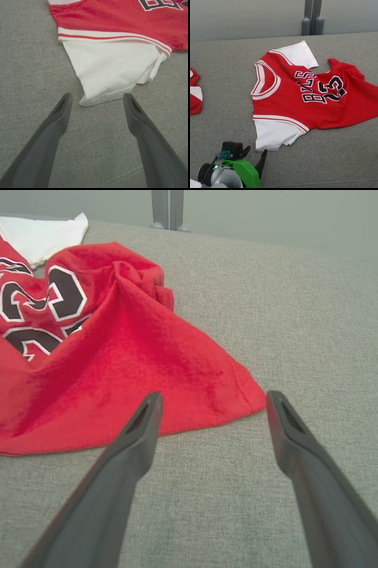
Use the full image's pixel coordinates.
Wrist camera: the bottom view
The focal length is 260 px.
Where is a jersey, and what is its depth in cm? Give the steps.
Location: (53, 374)
Edge pixels: (66, 246), (66, 450)
Apparent size = 450 - 246 = 204 px
True size ≈ 16.0 cm
Distance from the camera = focal length · true size / apparent size = 260 · 16.0 / 204 = 20.4 cm
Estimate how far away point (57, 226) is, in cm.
34.1
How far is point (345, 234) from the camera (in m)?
0.63
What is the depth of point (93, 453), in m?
0.19
